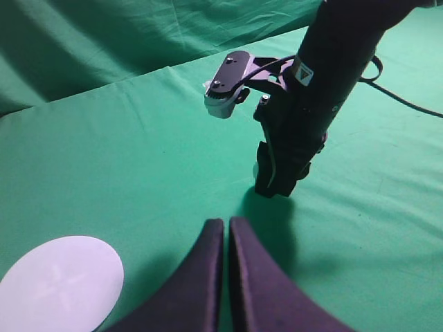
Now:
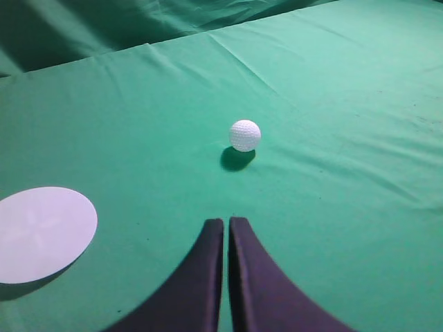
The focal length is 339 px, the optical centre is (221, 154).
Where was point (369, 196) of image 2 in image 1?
[416, 246]
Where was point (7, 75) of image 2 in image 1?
[29, 105]
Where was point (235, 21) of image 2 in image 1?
[257, 37]
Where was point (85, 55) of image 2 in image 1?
[106, 82]
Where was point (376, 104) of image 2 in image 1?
[414, 132]
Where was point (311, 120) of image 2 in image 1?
[344, 151]
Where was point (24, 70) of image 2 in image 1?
[47, 100]
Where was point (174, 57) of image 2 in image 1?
[196, 80]
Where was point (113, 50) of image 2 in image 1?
[135, 74]
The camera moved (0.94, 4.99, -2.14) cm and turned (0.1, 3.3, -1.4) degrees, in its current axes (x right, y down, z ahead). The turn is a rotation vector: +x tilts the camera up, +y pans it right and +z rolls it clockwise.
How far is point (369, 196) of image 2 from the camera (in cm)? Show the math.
Same point in image 1: (416, 246)
Lens distortion: small
Without the rotation = (416, 246) rotated by (-0.1, -3.3, 1.4) degrees = (389, 248)
Parallax in y = 248 - 196 = 52 px
Pixels from centre = 248 - 154 = 94 px
Depth = (focal length · move down - pixels from centre · move ahead) / parallax = (339 · 4.99 - 94 · (-2.14)) / 52 = (1691.61 - (-201.16)) / 52 = 1892.77 / 52 = 36.4 cm
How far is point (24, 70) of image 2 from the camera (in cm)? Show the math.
Same point in image 1: (47, 100)
Lens distortion: small
Without the rotation = (47, 100) rotated by (-0.1, -3.3, 1.4) degrees = (23, 94)
Parallax in y = 94 - 70 = 24 px
Pixels from centre = 94 - 154 = -60 px
Depth = (focal length · move down - pixels from centre · move ahead) / parallax = (339 · 4.99 - (-60) · (-2.14)) / 24 = (1691.61 - 128.4) / 24 = 1563.21 / 24 = 65.1 cm
